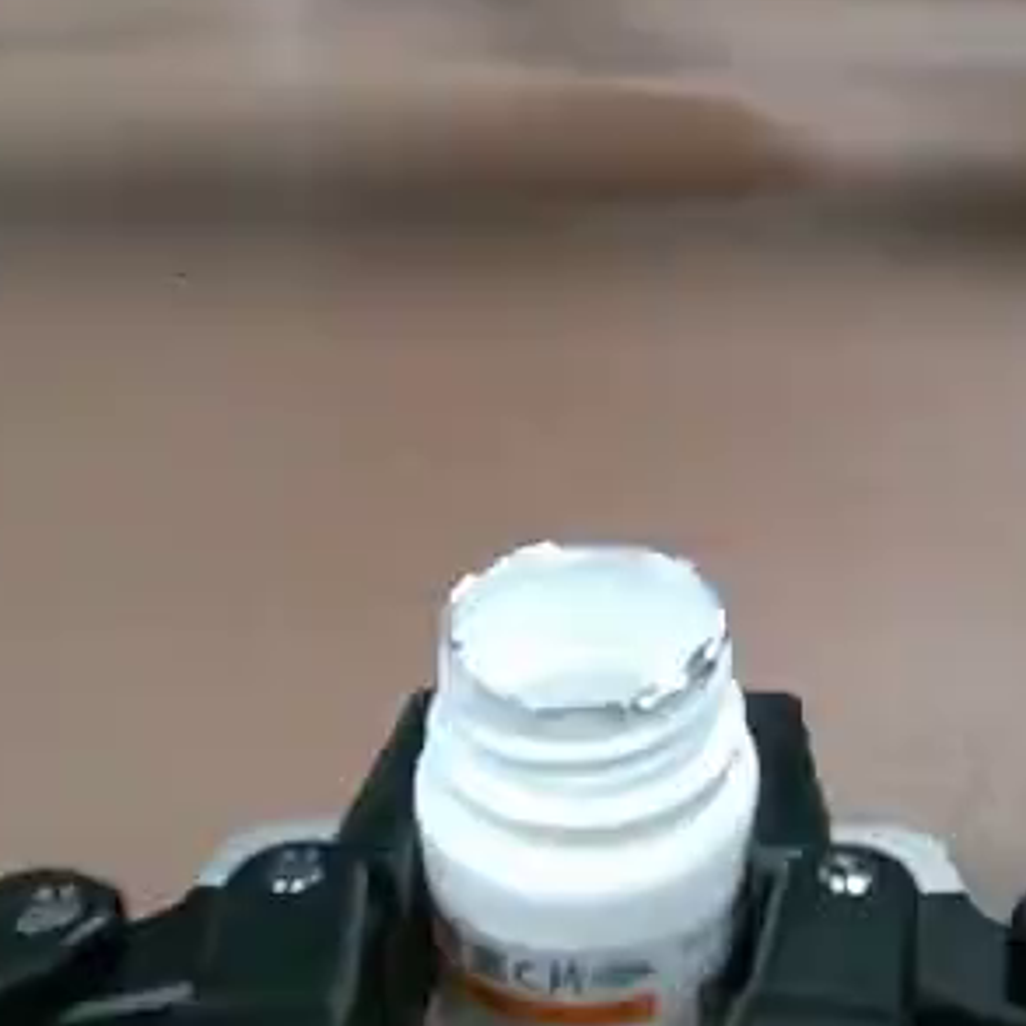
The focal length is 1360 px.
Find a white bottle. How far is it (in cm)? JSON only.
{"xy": [586, 863], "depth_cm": 11.7}
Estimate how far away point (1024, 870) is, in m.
0.173
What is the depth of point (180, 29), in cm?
65.6
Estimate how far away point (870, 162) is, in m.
0.477
